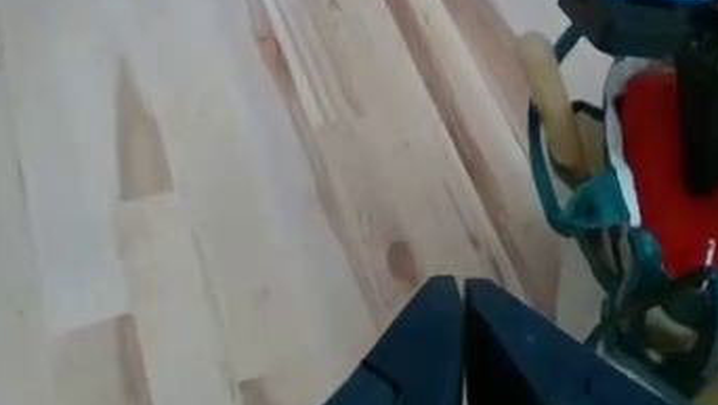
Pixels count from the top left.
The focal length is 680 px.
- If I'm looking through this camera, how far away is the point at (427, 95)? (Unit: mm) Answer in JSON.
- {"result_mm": 481}
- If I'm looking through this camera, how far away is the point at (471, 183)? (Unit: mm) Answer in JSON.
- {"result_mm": 450}
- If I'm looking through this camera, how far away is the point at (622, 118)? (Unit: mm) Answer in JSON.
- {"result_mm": 322}
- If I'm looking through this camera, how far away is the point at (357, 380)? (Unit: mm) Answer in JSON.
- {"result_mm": 71}
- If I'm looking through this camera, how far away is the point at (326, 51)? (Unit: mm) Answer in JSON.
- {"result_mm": 490}
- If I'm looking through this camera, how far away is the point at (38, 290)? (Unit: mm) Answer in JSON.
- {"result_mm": 391}
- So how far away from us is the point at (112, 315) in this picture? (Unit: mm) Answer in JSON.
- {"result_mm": 388}
